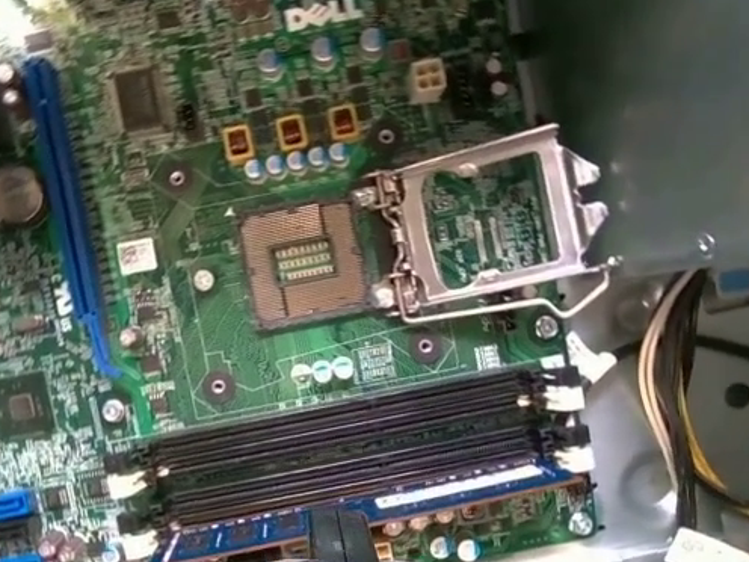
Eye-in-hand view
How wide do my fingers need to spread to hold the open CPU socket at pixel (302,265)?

approximately 4 cm

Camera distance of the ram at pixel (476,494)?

approximately 18 cm

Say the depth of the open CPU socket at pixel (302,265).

approximately 21 cm

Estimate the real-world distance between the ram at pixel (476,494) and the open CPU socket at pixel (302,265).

approximately 10 cm

